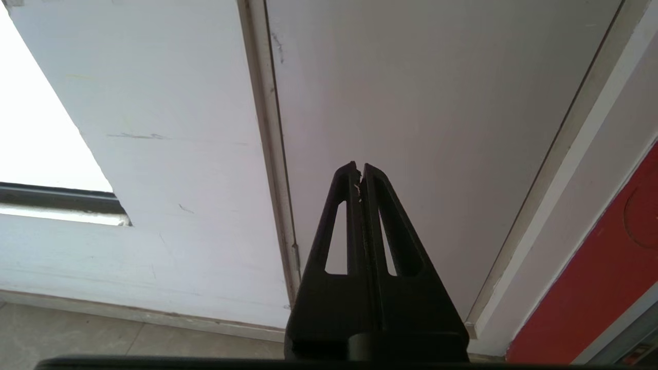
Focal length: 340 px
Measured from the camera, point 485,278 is 84.3 centimetres away.
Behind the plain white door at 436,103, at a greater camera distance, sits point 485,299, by 31.0 centimetres.
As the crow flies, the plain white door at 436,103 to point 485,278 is 50.5 centimetres.
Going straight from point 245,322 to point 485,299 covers 74.8 centimetres.
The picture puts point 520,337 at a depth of 88.1 centimetres.
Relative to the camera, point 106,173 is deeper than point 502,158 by 12.9 centimetres.
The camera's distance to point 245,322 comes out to 111.3 centimetres.
